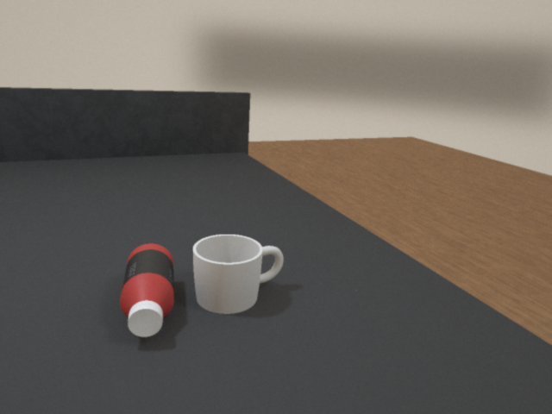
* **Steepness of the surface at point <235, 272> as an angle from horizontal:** 89°
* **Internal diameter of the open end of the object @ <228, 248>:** 69 mm
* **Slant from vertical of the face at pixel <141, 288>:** 59°
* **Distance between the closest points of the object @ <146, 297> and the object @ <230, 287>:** 22 mm
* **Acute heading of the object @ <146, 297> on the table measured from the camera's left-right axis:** 77°
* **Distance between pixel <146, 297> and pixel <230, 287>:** 85 mm
